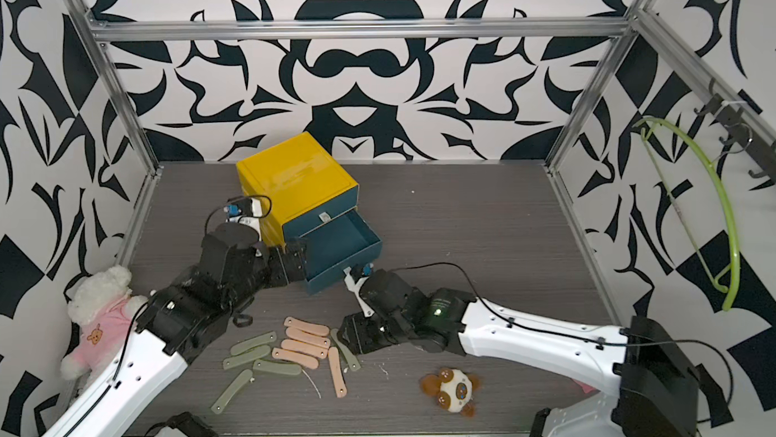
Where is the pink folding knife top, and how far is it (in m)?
(304, 324), 0.917 m
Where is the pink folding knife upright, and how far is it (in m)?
(339, 381), 0.844 m
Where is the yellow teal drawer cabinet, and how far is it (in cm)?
(314, 201), 85.5 cm
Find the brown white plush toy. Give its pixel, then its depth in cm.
(454, 389), 80.7 cm
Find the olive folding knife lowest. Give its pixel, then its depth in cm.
(236, 384), 84.0 cm
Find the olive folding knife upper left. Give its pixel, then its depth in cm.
(241, 345), 88.5 cm
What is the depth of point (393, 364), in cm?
87.3
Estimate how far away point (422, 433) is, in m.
0.80
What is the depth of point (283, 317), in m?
0.93
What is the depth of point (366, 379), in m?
0.85
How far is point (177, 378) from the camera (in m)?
0.48
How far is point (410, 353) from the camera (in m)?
0.90
